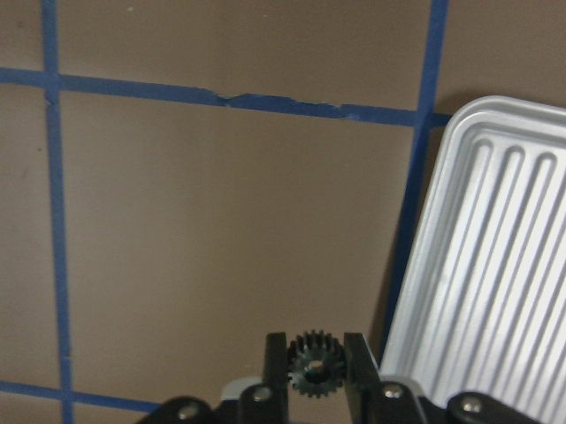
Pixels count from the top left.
(1) What's the camera depth reading for pixel <202, 168> (centimetres)? Tell me briefly.
Solution: About 27.1 cm.
(2) What's the camera depth reading for pixel <172, 40> (centimetres)? Tell me briefly.
Solution: About 25.3 cm.
(3) What's the camera depth reading for pixel <552, 325> (centimetres)? Tell me briefly.
Solution: About 27.8 cm.
(4) What's the camera depth reading for pixel <7, 26> (centimetres)? Tell me briefly.
Solution: About 25.8 cm.
